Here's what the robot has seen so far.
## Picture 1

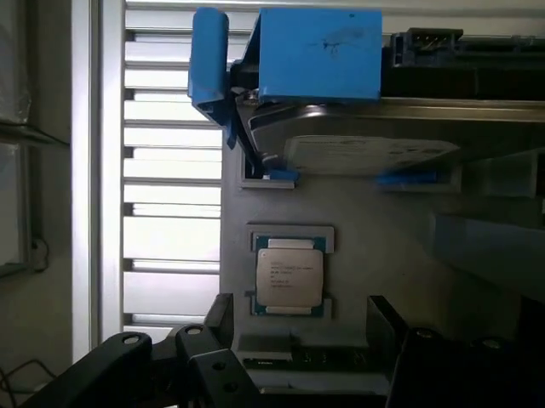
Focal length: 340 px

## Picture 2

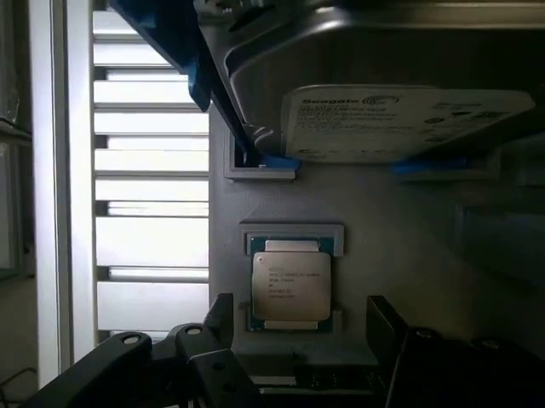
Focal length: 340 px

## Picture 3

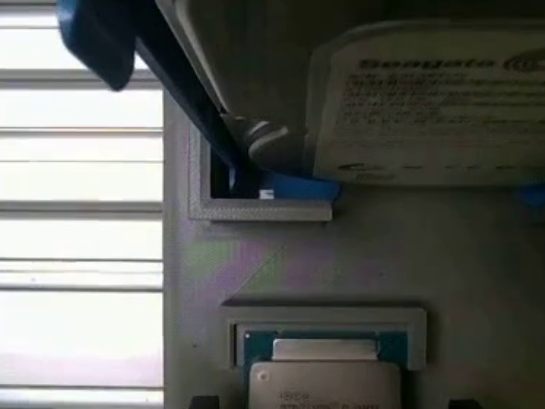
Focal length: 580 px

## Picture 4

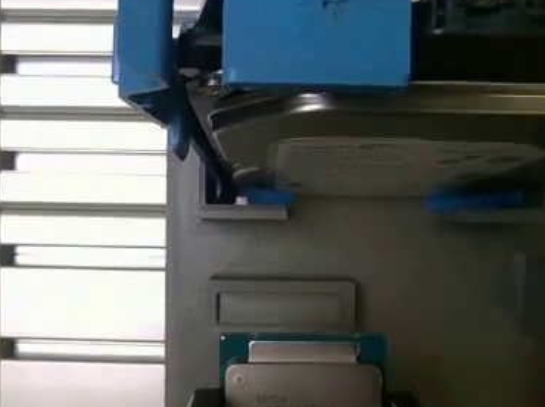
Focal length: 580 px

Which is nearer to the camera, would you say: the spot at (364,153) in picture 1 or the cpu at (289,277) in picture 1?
The spot at (364,153) in picture 1

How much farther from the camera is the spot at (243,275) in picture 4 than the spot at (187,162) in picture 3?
61 millimeters

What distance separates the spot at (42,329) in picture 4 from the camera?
238 millimeters

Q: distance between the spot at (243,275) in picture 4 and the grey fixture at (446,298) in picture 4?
83 millimeters

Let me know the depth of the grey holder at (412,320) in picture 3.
156 millimeters

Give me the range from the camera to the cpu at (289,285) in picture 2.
182 millimeters

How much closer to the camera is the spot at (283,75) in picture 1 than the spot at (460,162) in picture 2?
89 millimeters

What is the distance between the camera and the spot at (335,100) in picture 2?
78 millimeters

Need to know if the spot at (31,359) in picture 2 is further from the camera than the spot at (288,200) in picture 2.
Yes

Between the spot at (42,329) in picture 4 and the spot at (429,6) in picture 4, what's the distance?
209 millimeters

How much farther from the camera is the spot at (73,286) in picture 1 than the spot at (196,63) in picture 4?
150 millimeters

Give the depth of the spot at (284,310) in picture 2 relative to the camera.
182 millimeters

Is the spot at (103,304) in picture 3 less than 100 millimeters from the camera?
No

